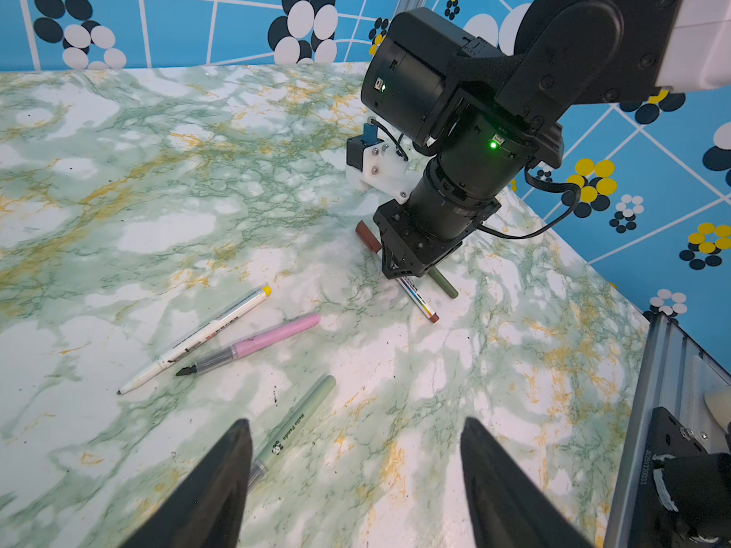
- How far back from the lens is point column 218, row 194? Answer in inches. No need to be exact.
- approximately 13 inches
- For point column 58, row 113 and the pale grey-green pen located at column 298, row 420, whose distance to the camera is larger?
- point column 58, row 113
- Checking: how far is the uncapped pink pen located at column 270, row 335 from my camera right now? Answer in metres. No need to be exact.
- approximately 0.27 metres
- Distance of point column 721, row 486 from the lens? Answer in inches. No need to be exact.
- approximately 12 inches
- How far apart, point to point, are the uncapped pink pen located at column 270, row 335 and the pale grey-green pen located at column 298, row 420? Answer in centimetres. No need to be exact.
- approximately 7 centimetres
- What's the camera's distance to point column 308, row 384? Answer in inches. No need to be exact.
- approximately 11 inches
